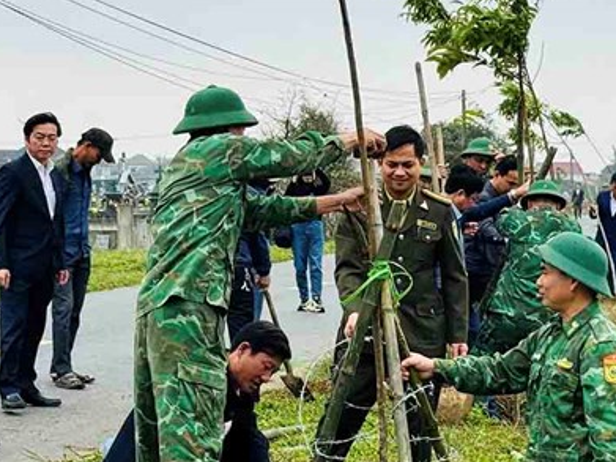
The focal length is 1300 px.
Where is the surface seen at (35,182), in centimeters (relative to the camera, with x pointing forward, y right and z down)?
(895, -188, -34)

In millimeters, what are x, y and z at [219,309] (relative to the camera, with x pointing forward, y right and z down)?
(4798, -326, 291)

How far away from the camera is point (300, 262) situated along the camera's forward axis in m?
16.1

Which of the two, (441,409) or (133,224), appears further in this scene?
(133,224)

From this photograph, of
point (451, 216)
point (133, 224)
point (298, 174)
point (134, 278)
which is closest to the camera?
point (298, 174)

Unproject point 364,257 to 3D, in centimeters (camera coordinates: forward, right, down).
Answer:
(621, 27, 13)

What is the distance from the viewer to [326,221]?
3375cm

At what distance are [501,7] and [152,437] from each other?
7.86 m

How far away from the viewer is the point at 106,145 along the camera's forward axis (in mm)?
9428

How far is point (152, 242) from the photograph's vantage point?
4971mm

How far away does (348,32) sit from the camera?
4.70 metres

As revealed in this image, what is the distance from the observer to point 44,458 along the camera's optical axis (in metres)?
7.49

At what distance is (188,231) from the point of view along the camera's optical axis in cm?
475

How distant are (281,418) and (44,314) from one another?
187 centimetres

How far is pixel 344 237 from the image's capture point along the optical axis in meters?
6.48

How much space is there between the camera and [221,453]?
504cm

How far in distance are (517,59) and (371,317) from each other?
22.6 feet

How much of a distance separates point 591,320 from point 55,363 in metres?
6.26

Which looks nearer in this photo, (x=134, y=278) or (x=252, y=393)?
(x=252, y=393)

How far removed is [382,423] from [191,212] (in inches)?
41.3

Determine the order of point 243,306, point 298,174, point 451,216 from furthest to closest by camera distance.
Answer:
point 243,306 → point 451,216 → point 298,174

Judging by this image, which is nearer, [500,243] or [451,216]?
[451,216]

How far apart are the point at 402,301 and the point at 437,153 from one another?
360 centimetres
